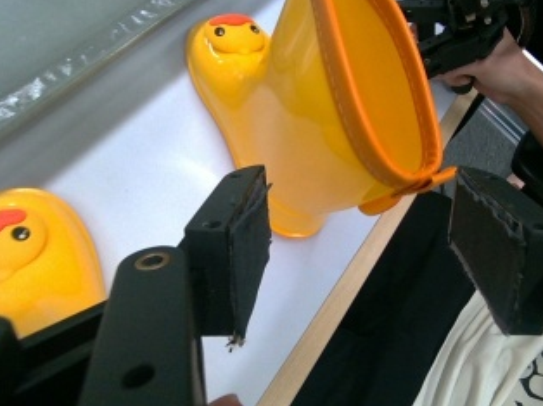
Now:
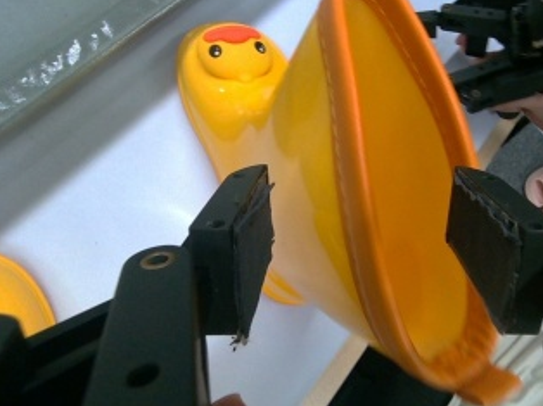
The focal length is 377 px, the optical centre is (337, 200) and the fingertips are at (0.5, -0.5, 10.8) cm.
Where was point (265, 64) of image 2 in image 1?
[259, 42]
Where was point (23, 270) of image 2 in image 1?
[68, 207]
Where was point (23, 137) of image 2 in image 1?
[63, 109]
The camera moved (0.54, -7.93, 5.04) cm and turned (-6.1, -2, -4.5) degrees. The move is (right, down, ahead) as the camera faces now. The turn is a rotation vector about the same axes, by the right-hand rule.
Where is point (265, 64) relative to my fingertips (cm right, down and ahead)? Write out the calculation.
Match in image 1: (259, 42)
Lens distortion: small
Without the rotation = (259, 42) rotated by (6.1, 2, 4.5) degrees = (284, -12)
Shift in y = -12 − 64 = -76 px
Pixels from centre = -12 − 200 = -212 px
Depth = (focal length × move down − pixels from centre × move ahead) ÷ shift = (377 × (-7.93) − (-212) × 5.04) ÷ (-76) = (-2989.61 − (-1068.48)) ÷ (-76) = -1921.13 ÷ (-76) = 25.3 cm
Right of the camera = (x − centre x) × depth ÷ focal length = (265 − 337) × 25.3 ÷ 377 = -4.8 cm
Down from the camera = (y − centre y) × depth ÷ focal length = (64 − 200) × 25.3 ÷ 377 = -9.1 cm
Offset = (right, down, depth) − fingertips = (-4.8, -9.1, 25.3) − (0.5, -0.5, 10.8) = (-5.3, -8.6, 14.5) cm
Between the fingers? no
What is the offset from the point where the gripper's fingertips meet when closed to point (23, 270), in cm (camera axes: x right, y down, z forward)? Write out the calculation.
Match in image 1: (68, 207)
Lens distortion: small
Without the rotation = (68, 207) rotated by (6.1, 2, 4.5) degrees = (88, 147)
Shift in y = 147 − 270 = -123 px
Pixels from centre = 147 − 200 = -53 px
Depth = (focal length × move down − pixels from centre × move ahead) ÷ shift = (377 × (-7.93) − (-53) × 5.04) ÷ (-123) = (-2989.61 − (-267.12)) ÷ (-123) = -2722.49 ÷ (-123) = 22.1 cm
Right of the camera ≈ -18.6 cm
Down from the camera ≈ 4.1 cm
Offset = (right, down, depth) − fingertips = (-18.6, 4.1, 22.1) − (0.5, -0.5, 10.8) = (-19.1, 4.6, 11.3) cm
Between the fingers? no
